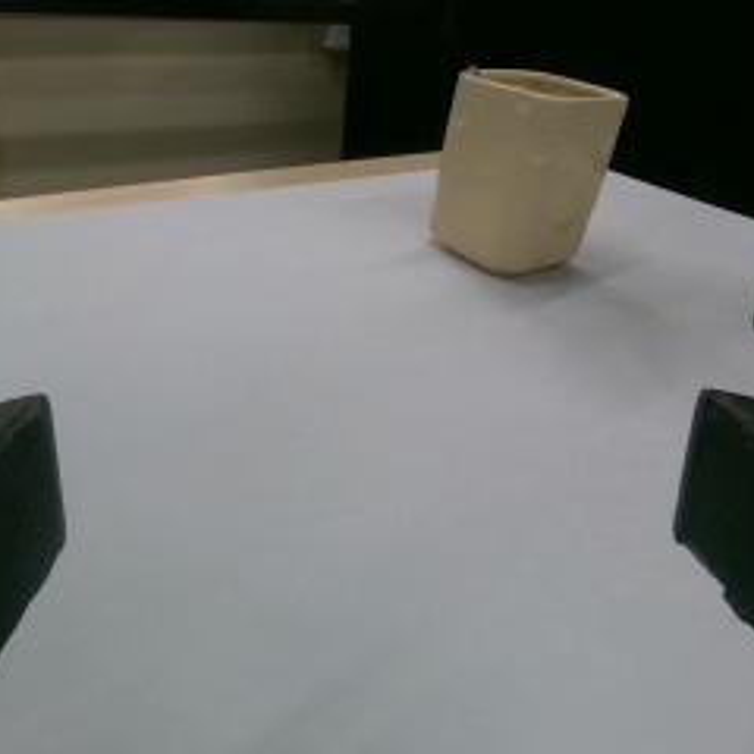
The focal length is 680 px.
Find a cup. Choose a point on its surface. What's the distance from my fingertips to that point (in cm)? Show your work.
Where the fingertips would meet: pixel (360, 423), depth ≈ 11.4 cm
Cup: pixel (535, 120), depth ≈ 37.1 cm
Forward = object depth - fingertip depth = 37.1 - 11.4 = 25.7 cm
Right of the fingertips ≈ 11.8 cm
Down from the fingertips ≈ -14.8 cm
Total distance = √(forward² + right² + down²) = √(25.7² + 11.8² + (-14.8)²) = 31.9 cm
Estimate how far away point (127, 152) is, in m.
1.549
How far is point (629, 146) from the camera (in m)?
1.009
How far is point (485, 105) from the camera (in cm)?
39.0
